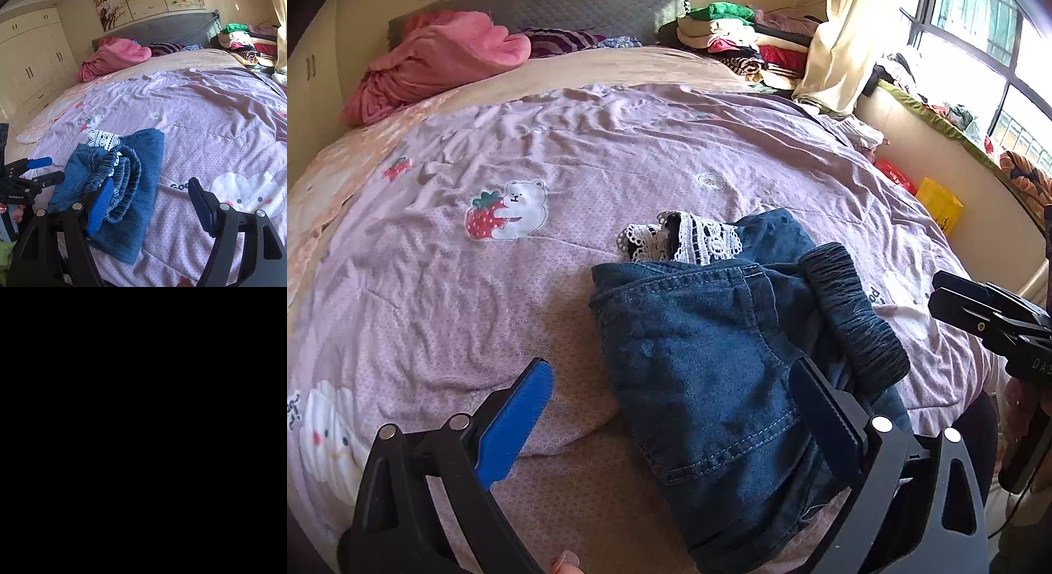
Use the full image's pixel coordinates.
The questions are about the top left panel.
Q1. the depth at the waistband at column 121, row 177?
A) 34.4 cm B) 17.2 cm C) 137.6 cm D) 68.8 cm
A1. B)

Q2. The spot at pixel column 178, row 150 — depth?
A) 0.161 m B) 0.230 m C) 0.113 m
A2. B)

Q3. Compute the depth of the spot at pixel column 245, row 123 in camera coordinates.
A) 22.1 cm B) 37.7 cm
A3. A)

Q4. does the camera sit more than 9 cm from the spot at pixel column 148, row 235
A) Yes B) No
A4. A)

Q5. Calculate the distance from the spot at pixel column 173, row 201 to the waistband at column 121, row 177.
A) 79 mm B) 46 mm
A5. A)

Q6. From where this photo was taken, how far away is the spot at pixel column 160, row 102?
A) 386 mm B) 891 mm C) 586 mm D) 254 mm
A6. A)

